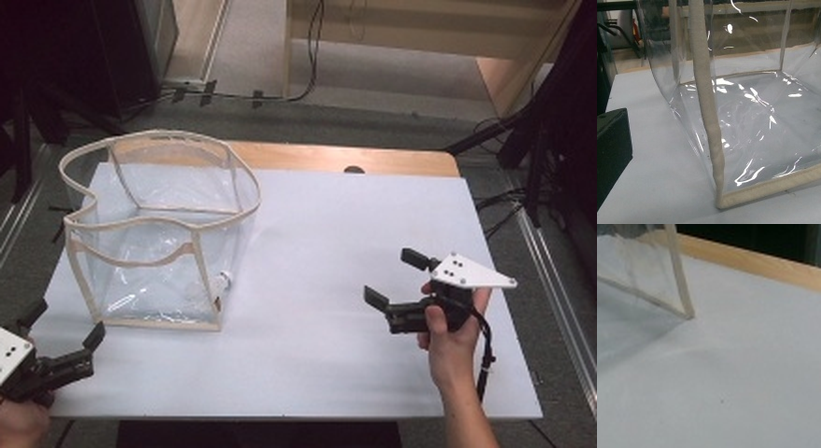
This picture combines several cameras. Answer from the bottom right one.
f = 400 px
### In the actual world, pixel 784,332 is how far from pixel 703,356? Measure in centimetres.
8.5 centimetres.

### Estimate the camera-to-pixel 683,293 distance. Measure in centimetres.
41.5 centimetres.

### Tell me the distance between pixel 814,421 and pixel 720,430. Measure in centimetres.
6.9 centimetres.

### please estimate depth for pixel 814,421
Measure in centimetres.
29.5 centimetres.

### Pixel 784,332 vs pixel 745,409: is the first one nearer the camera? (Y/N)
N.

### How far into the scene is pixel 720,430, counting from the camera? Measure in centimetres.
29.2 centimetres.

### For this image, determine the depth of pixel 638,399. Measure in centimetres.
32.5 centimetres.

